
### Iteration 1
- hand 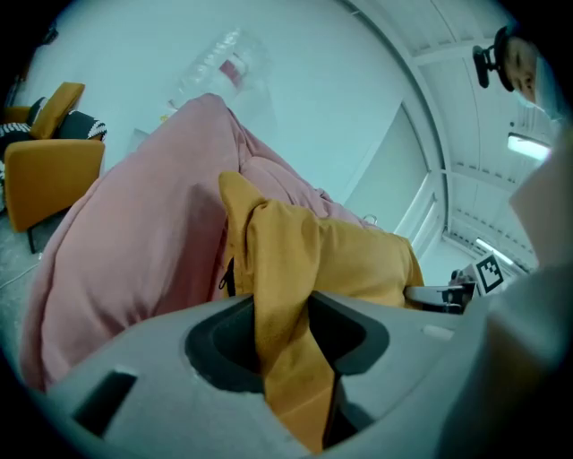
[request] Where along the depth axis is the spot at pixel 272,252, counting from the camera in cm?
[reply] It's roughly 10.0 centimetres from the lens.
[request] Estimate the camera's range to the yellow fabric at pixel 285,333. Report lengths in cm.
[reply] 9.0 centimetres, roughly.
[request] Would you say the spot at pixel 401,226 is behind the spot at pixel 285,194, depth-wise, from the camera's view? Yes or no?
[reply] Yes
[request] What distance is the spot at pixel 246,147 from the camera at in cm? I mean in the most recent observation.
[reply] Estimated at 22.2 centimetres.
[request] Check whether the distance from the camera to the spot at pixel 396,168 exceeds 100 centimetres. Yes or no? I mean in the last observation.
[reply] Yes

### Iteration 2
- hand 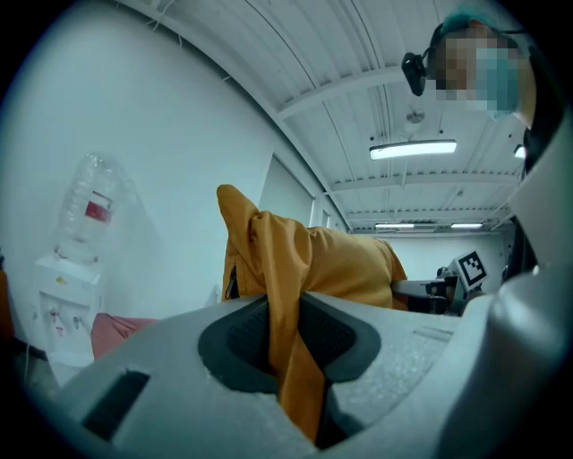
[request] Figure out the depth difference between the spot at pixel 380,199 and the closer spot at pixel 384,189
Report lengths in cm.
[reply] Roughly 41.2 centimetres farther from the camera.
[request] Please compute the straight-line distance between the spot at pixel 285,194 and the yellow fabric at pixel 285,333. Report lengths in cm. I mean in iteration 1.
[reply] Roughly 19.6 centimetres in a straight line.
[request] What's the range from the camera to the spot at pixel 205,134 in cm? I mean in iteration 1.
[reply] The depth is 12.7 centimetres.
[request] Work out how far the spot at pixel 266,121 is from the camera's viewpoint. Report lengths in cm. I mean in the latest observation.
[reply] It's roughly 148.1 centimetres from the lens.
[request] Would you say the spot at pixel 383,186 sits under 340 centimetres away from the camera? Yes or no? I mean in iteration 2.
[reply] Yes
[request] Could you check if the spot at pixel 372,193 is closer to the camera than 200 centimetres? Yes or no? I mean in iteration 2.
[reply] No
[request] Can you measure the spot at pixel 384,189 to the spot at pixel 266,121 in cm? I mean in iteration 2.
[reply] Somewhere around 277.1 centimetres.
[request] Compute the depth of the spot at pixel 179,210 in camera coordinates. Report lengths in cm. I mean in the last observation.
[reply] Depth: 78.8 centimetres.
